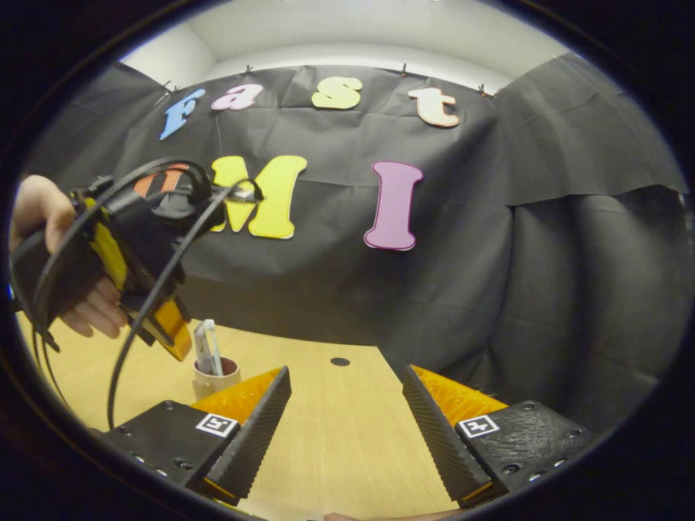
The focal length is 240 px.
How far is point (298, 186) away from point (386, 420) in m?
0.727

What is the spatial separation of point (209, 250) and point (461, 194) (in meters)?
0.836

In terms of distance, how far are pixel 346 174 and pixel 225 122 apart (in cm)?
62.6

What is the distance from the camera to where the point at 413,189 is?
0.652 metres

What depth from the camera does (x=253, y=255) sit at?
674 mm

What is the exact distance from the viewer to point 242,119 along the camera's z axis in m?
0.715

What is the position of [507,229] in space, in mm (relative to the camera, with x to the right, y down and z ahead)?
(508, -118, 606)

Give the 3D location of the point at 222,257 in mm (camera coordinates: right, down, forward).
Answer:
(-398, -11, 665)

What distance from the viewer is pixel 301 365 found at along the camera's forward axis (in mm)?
519

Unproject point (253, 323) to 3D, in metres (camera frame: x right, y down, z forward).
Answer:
(-0.304, 0.231, 0.684)

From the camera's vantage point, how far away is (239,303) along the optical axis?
0.676 meters

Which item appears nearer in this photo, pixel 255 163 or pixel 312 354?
pixel 312 354

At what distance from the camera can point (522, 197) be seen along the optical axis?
22.09 inches

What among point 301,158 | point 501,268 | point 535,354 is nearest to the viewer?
point 535,354

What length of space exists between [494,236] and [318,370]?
0.668m

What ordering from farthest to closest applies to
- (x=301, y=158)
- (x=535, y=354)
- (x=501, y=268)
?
(x=301, y=158), (x=501, y=268), (x=535, y=354)

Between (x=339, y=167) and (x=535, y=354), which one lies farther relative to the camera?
(x=339, y=167)

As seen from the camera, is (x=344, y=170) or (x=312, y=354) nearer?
(x=312, y=354)

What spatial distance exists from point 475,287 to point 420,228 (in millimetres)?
264

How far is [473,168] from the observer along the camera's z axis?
25.66 inches

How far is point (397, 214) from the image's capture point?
0.651 meters

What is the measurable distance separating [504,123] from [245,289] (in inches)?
47.13

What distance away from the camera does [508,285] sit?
582 millimetres
